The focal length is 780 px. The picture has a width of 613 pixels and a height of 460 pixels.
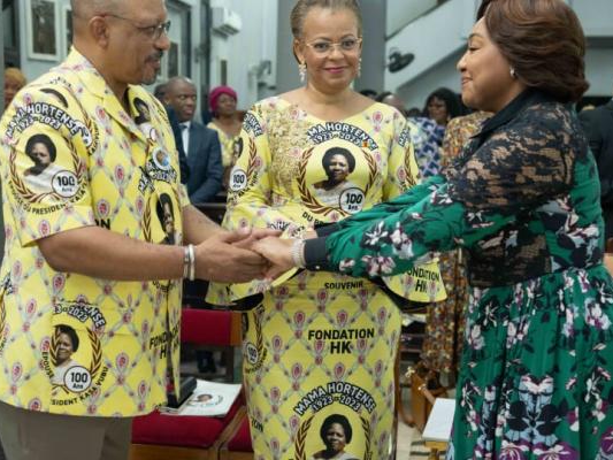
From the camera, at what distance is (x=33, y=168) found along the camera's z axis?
147 cm

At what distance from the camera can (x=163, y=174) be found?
175cm

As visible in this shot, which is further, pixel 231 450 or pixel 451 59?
pixel 451 59

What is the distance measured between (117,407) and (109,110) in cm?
62

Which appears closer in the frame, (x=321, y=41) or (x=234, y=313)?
(x=321, y=41)

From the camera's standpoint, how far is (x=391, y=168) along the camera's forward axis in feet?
7.06

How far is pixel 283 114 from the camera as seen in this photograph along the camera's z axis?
2125 mm

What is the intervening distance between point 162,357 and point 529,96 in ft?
3.16

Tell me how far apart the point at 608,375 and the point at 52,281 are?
112 cm

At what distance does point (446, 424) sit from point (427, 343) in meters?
1.99

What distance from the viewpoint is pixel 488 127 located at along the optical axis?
1.54m

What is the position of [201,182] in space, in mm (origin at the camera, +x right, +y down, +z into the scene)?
(-698, -319, 5214)

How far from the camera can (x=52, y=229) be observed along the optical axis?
1473mm

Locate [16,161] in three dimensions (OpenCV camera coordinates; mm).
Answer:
(-544, -129, 1476)

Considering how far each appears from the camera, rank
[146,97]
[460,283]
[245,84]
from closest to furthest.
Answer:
1. [146,97]
2. [460,283]
3. [245,84]

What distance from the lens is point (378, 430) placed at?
7.21 ft

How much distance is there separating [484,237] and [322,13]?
0.88 metres

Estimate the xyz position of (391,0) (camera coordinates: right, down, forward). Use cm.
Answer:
(155, -418, 1415)

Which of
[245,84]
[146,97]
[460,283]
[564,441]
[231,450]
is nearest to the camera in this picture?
[564,441]

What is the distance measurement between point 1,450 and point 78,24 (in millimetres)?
1115

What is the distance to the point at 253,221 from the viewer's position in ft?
6.82

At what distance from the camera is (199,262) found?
171cm

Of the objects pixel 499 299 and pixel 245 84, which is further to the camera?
pixel 245 84
